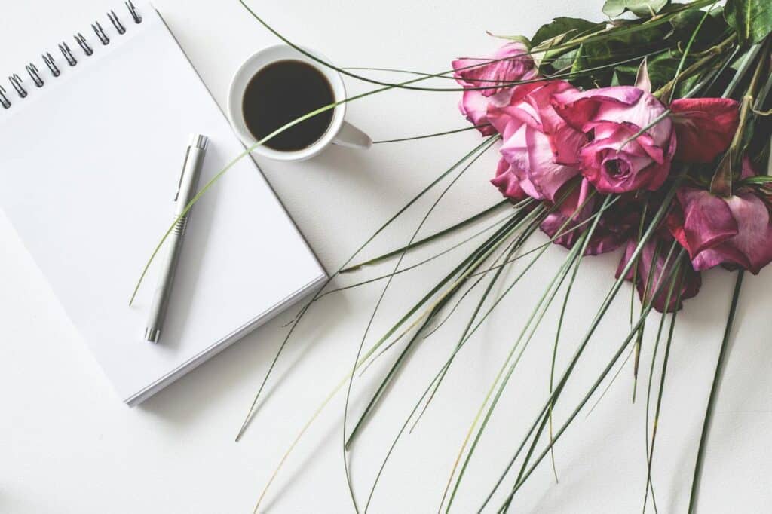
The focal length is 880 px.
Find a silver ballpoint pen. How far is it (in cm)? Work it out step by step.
Pixel: (176, 234)
Endpoints: (151, 341), (199, 134)
Apparent span = √((199 − 151)² + (341 − 134)²) = 212 px
True span ≈ 14.2 cm
Distance = focal length × true span / apparent span = 880 × 14.2 / 212 = 58.9 cm
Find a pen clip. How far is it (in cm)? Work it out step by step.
Pixel: (182, 173)
Endpoints: (175, 202), (189, 147)
Apparent span = √((189 − 175)² + (202 − 147)²) = 57 px
True span ≈ 3.8 cm
Distance = focal length × true span / apparent span = 880 × 3.8 / 57 = 58.7 cm
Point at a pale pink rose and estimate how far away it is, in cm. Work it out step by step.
Pixel: (616, 136)
Endpoints: (574, 90), (664, 182)
Apparent span = √((664 − 574)² + (182 − 90)²) = 129 px
True span ≈ 6.6 cm
Distance = focal length × true span / apparent span = 880 × 6.6 / 129 = 45.0 cm
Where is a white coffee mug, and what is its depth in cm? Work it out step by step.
Pixel: (338, 120)
Endpoints: (234, 75), (370, 145)
Apparent span = √((370 − 234)² + (145 − 75)²) = 153 px
True span ≈ 9.6 cm
Distance = focal length × true span / apparent span = 880 × 9.6 / 153 = 55.2 cm
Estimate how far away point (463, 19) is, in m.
0.601
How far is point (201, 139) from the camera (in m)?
0.591
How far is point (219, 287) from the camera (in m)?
0.598
